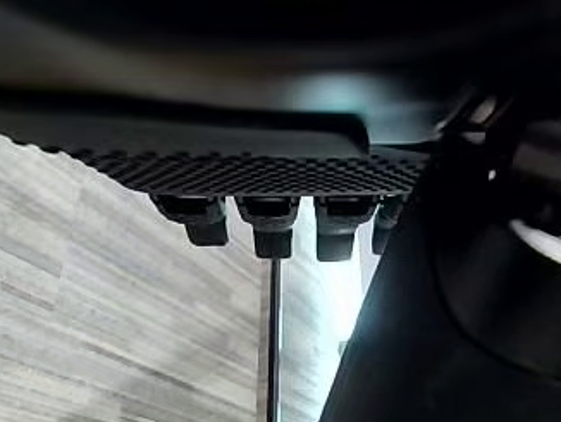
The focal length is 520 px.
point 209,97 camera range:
2.4 in
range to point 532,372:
2.4 in
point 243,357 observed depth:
41.6 in
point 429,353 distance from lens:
2.6 in
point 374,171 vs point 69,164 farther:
point 69,164
